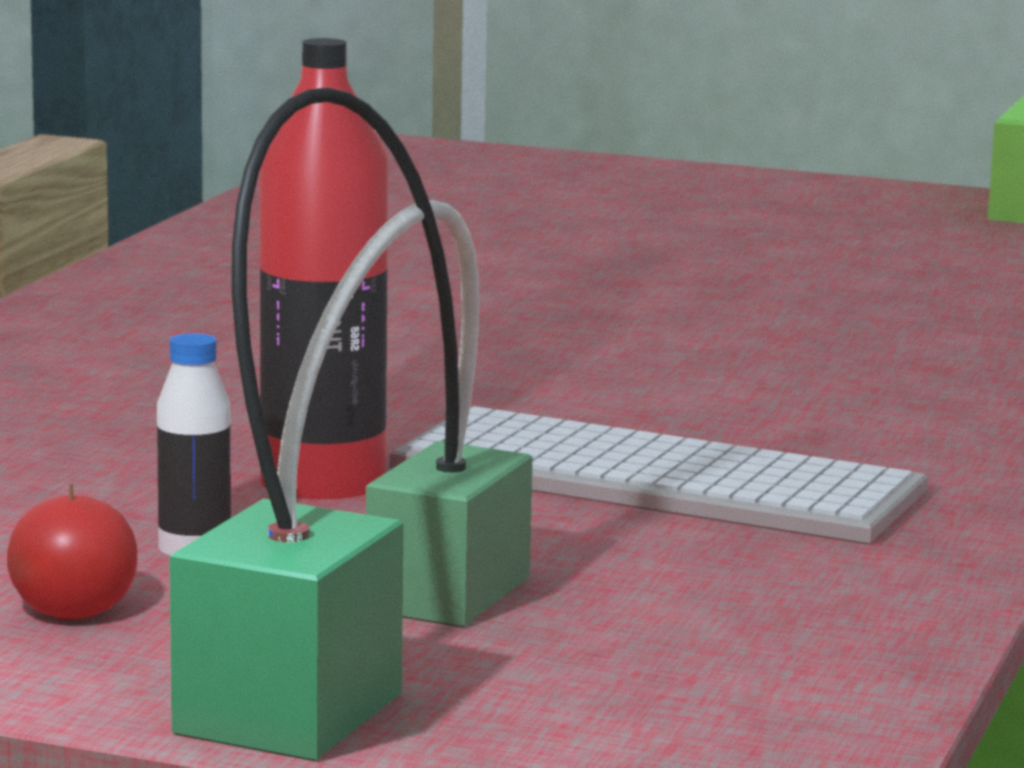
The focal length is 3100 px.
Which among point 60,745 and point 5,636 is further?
point 5,636

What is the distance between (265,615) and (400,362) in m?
0.809

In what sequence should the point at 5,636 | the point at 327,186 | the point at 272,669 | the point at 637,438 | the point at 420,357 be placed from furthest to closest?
the point at 420,357, the point at 637,438, the point at 327,186, the point at 5,636, the point at 272,669

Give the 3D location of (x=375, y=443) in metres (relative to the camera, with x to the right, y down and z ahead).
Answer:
(-0.095, 0.041, 2.146)

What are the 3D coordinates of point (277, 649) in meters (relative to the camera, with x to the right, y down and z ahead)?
(-0.128, 0.144, 1.684)

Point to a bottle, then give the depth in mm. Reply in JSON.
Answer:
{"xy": [192, 445], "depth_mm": 1992}

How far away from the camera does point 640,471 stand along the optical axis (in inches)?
85.14

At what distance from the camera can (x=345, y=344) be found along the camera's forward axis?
82.99 inches

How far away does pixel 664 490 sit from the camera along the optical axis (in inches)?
83.65

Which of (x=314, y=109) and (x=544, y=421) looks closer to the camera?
(x=314, y=109)

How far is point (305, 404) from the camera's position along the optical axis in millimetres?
1754

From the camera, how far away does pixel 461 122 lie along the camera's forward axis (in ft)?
12.109

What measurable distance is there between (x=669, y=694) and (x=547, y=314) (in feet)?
2.844

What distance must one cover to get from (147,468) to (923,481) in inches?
21.54

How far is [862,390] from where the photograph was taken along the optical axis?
2425mm

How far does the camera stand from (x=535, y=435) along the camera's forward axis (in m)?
2.233

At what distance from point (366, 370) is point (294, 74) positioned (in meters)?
3.673

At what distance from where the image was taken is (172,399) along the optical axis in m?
1.990
